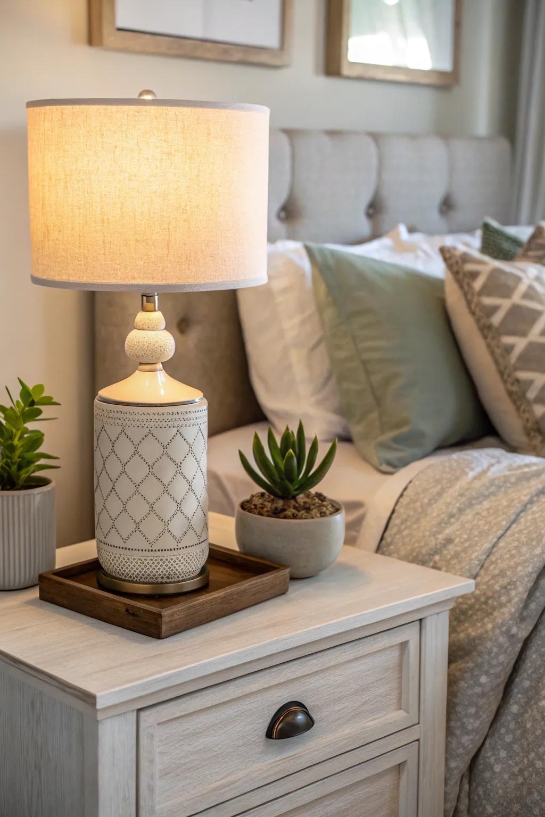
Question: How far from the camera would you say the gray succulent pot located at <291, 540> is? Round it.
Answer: about 2.0 m

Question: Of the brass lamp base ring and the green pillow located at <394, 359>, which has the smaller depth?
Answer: the brass lamp base ring

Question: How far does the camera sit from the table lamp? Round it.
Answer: about 1.8 m

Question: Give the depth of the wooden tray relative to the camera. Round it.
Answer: about 1.8 m

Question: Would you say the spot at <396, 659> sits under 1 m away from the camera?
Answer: no

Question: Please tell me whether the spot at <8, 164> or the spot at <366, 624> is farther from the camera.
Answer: the spot at <8, 164>

